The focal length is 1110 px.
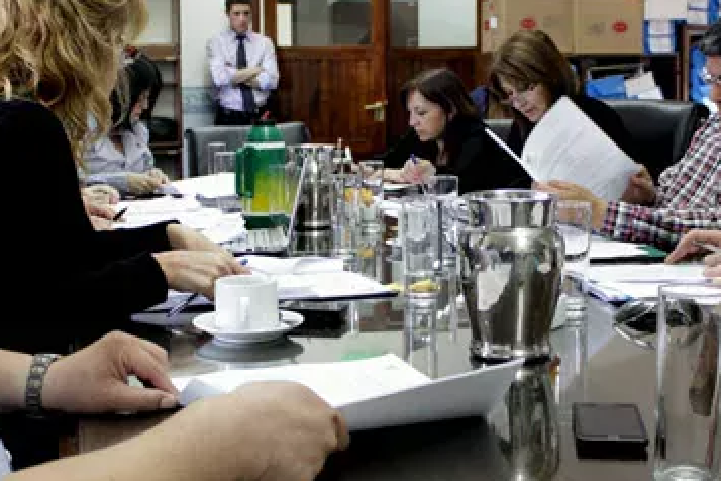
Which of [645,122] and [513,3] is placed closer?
[645,122]

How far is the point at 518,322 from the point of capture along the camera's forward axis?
4.26 feet

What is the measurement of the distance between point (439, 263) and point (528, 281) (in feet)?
2.08

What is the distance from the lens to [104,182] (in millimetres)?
3825

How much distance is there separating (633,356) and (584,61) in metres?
6.51

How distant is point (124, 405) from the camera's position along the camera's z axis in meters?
1.09

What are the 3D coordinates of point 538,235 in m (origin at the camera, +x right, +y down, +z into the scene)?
(0.21, -0.01, 1.29)

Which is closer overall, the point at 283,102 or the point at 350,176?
the point at 350,176

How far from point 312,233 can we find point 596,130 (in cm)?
92

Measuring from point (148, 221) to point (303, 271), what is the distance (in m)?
0.99

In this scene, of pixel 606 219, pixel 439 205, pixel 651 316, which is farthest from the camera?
pixel 606 219

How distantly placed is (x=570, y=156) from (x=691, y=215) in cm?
46

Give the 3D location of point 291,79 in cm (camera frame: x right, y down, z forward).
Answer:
(-49, -116, 798)

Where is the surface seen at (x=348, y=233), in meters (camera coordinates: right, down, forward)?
(-0.03, -0.02, 2.39)

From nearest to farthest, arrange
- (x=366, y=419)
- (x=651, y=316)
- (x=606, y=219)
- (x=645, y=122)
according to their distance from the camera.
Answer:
(x=366, y=419)
(x=651, y=316)
(x=606, y=219)
(x=645, y=122)

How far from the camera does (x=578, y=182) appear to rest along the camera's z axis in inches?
112

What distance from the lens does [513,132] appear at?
394 cm

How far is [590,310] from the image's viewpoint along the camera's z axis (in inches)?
63.8

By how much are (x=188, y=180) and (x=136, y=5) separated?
6.82 feet

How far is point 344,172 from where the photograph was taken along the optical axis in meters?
2.71

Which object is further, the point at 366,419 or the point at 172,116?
the point at 172,116

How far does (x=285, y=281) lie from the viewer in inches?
69.5

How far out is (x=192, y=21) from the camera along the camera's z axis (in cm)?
784
